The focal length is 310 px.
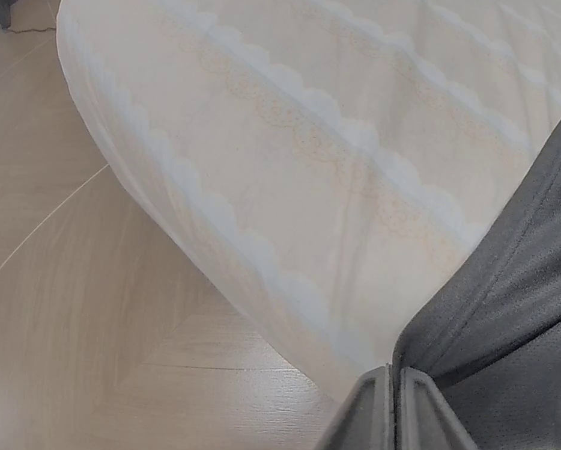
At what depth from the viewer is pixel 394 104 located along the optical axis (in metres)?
0.154

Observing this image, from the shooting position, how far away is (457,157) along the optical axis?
0.139m

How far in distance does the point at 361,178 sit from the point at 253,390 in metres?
0.465

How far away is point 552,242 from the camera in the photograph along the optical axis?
0.104m

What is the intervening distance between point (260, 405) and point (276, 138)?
0.470m

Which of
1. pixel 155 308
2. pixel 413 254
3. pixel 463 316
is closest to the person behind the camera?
pixel 463 316

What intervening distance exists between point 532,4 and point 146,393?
77.6 centimetres

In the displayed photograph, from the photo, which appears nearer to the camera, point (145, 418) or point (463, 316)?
point (463, 316)

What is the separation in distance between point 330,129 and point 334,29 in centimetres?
8.7

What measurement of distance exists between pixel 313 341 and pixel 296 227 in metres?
0.049

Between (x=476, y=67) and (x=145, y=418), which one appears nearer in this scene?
(x=476, y=67)

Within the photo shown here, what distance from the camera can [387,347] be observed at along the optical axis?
0.379 ft

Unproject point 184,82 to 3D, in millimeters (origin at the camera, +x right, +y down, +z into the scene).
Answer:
(-60, -81, 180)

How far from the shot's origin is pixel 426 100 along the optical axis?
6.11 inches

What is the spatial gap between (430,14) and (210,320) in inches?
21.01

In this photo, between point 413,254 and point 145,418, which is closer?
point 413,254

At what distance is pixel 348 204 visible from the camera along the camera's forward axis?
13.7 centimetres

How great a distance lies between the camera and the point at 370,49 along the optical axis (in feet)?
0.570

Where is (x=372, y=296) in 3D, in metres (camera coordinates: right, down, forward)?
(0.036, 0.030, 0.122)

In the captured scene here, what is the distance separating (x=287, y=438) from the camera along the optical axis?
0.460m

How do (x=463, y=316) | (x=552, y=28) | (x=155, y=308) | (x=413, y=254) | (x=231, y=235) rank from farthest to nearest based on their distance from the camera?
(x=155, y=308) > (x=552, y=28) > (x=231, y=235) > (x=413, y=254) > (x=463, y=316)

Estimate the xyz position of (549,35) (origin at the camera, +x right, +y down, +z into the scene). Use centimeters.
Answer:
(23.0, -18.2, 18.2)

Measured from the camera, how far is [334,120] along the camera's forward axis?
154mm
